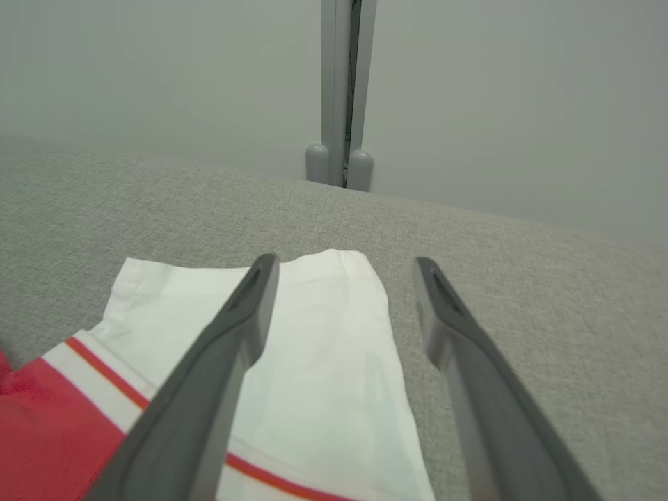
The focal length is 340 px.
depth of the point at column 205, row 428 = 6.3 cm
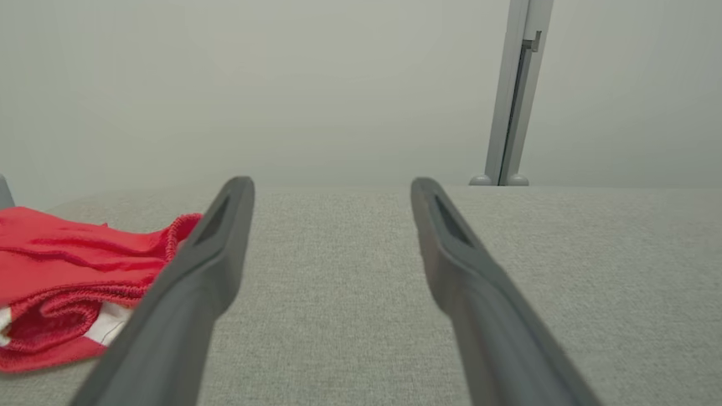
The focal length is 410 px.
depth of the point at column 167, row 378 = 6.2 cm
